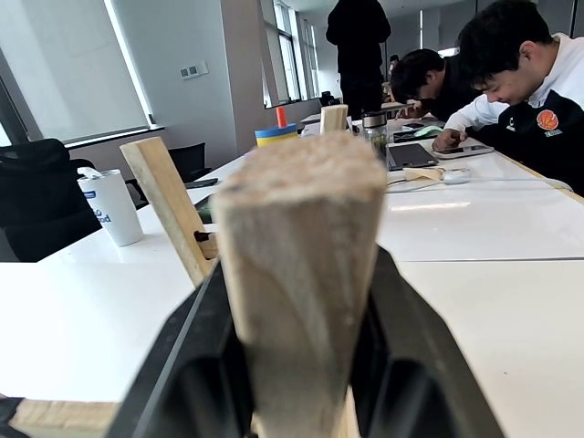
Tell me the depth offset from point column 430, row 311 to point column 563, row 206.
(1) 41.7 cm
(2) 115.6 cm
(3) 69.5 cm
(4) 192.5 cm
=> (1) 41.7 cm
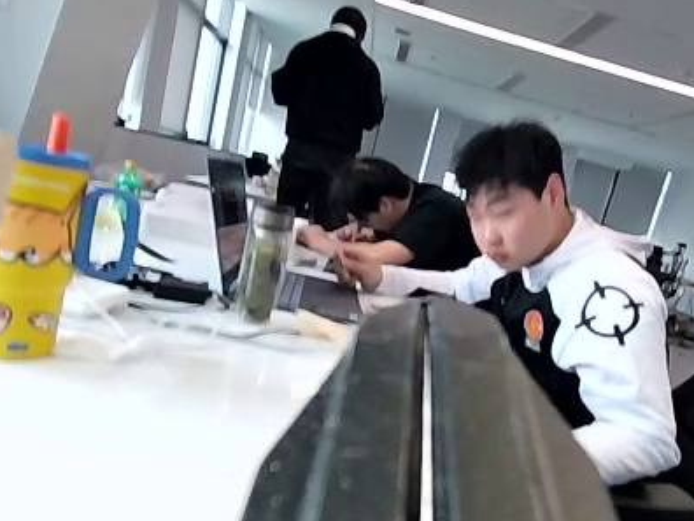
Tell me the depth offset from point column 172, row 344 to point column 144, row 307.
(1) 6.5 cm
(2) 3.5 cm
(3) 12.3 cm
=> (3) 12.3 cm
